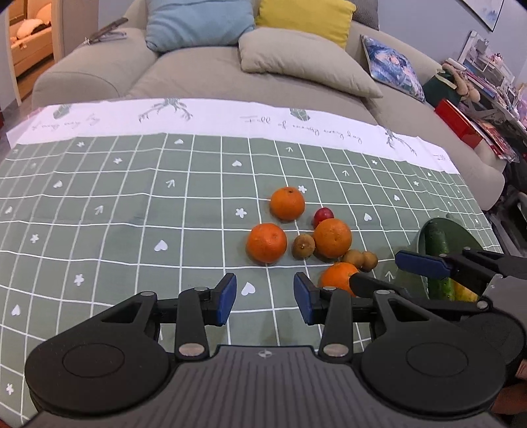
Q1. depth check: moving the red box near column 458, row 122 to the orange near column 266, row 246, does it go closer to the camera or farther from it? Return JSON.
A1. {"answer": "closer"}

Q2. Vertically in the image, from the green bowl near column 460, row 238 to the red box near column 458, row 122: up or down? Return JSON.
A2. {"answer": "up"}

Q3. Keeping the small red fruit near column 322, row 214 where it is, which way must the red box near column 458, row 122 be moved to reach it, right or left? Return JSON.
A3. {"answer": "left"}

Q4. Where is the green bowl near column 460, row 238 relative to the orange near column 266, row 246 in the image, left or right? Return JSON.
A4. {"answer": "right"}

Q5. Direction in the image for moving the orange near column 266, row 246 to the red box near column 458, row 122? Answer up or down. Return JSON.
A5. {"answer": "up"}

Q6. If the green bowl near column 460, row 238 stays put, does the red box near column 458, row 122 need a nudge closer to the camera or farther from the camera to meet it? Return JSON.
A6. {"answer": "closer"}

